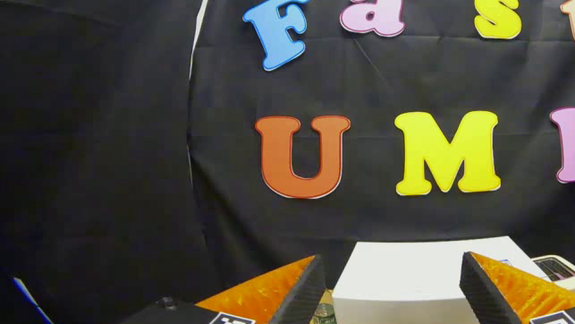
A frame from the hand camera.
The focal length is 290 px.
1. Where along the depth axis is the spot at (496, 58), counting from the camera?
(A) 32cm (B) 66cm
B
2. What's farther from the viewpoint: the white microwave at (410, 312) or the spot at (446, 106)?
(A) the white microwave at (410, 312) (B) the spot at (446, 106)
B
3. What's the distance to the spot at (262, 217) from the camera position?
(A) 23cm (B) 37cm (C) 58cm (D) 93cm
D
4. For this image, determine the depth of the spot at (502, 311).
(A) 7cm (B) 4cm (C) 13cm
A
